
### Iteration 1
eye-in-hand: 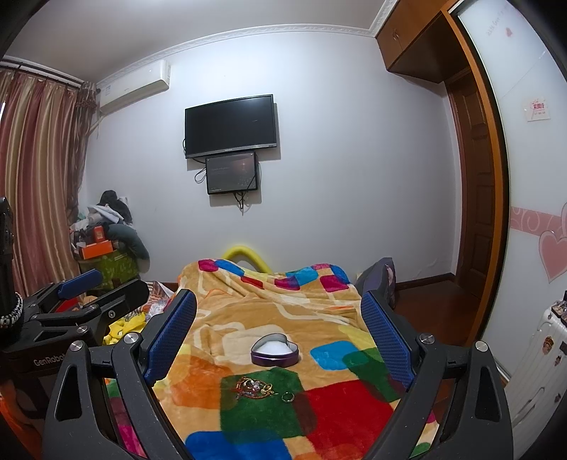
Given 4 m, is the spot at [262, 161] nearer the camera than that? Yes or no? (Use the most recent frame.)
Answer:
Yes

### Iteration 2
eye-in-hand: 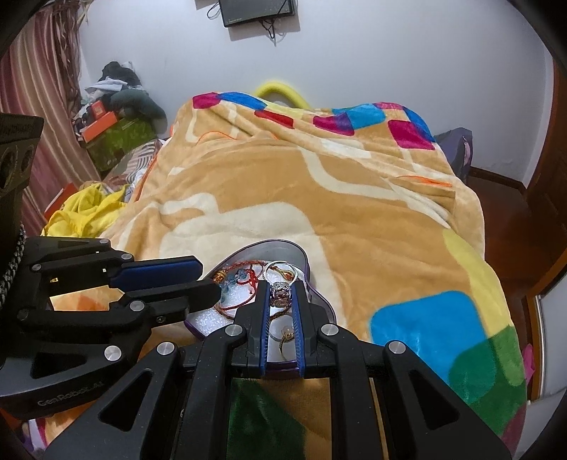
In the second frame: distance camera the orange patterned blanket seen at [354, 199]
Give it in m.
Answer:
0.23 m
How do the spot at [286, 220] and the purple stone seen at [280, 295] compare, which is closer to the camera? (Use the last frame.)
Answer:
The purple stone seen at [280, 295]
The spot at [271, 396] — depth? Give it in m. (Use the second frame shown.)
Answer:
0.11 m
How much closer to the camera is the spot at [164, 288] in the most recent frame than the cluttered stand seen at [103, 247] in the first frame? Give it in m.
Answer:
1.23 m
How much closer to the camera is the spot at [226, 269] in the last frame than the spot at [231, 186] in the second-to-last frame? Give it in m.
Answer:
1.42 m
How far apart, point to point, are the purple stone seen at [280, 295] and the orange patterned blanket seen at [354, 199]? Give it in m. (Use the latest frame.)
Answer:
0.14 m
